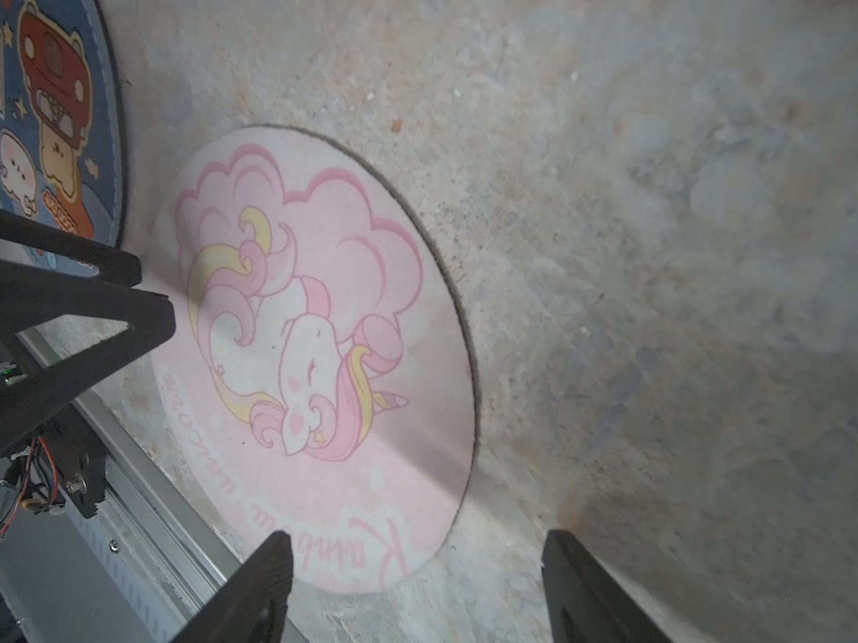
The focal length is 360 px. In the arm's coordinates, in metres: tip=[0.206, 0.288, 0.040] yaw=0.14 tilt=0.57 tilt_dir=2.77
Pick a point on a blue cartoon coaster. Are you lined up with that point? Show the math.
Blue cartoon coaster: at (44, 79)
Spot straight below the gripper: (461, 486)
Error right in the picture ≈ -0.246 m
Error up in the picture ≈ 0.158 m
Picture right, in the arm's axes = (cos(yaw), sin(yaw)) = (cos(0.14), sin(0.14)) = (0.990, 0.140)
Picture up, in the arm's axes = (-sin(yaw), cos(yaw)) = (-0.140, 0.990)
Move = error right · picture right + error up · picture up = -0.246 · (0.990, 0.140) + 0.158 · (-0.140, 0.990) = (-0.266, 0.122) m
Goal = tip + move = (0.206, 0.288) + (-0.266, 0.122) = (-0.060, 0.410) m
Distance to move = √((-0.266)² + 0.122²) = 0.293 m
Lined up (within 0.02 m)? 0.293 ≥ 0.02, so no
